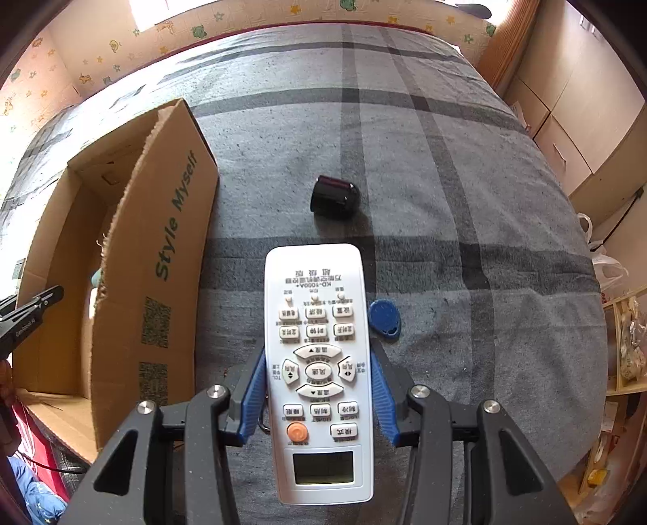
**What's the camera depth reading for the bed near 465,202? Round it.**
23 centimetres.

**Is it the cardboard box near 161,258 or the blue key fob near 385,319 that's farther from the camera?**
The blue key fob.

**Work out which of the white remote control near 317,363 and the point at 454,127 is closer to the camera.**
The white remote control near 317,363.

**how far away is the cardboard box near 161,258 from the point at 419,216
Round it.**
23 centimetres.

